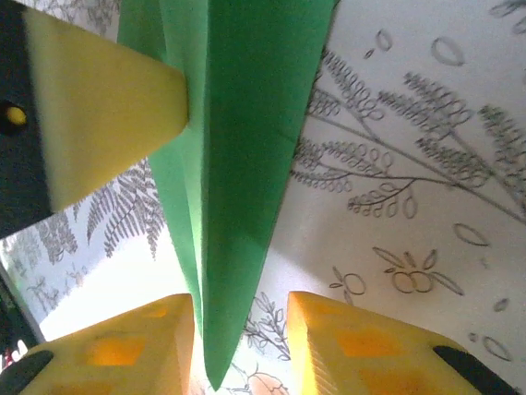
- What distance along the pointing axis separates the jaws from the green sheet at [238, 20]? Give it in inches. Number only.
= 1.3
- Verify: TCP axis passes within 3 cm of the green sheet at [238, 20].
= no
